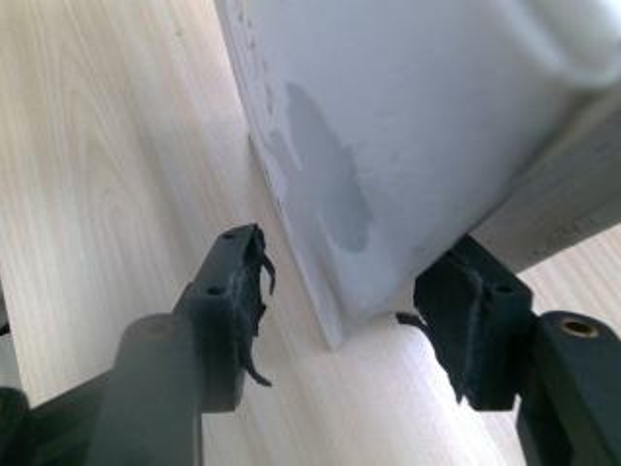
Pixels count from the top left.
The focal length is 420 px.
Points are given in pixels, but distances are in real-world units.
- distance from the spot at pixel column 41, row 364 to the spot at pixel column 14, row 90: 18.5 cm
- the spot at pixel column 222, row 107 depth value: 27.1 cm
- estimated depth of the spot at pixel column 14, row 90: 27.8 cm
- the spot at pixel column 41, row 364 range from camera: 22.0 cm
- nearest pick (the spot at pixel column 191, row 125, the spot at pixel column 369, row 336): the spot at pixel column 369, row 336
- the spot at pixel column 264, row 379 distance from viewpoint: 21.5 cm
- the spot at pixel column 226, row 65 depth value: 28.2 cm
